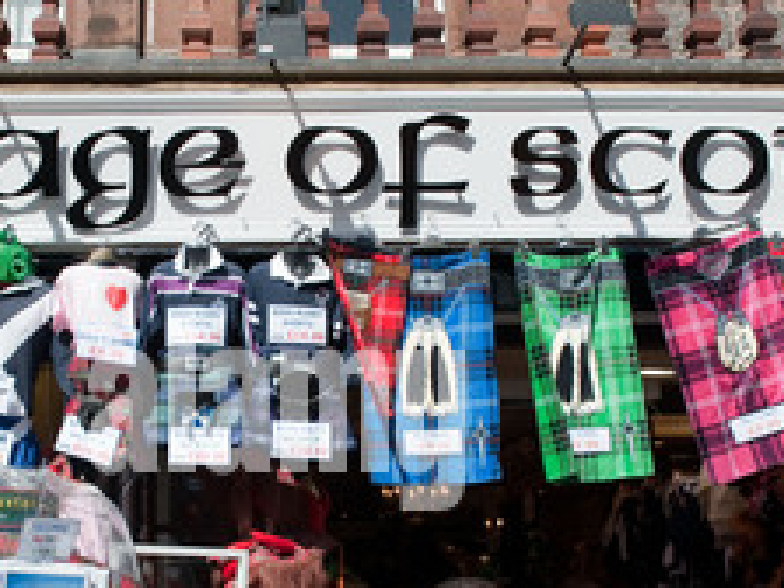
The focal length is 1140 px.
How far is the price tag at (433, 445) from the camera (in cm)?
491.0
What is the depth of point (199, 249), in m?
5.008
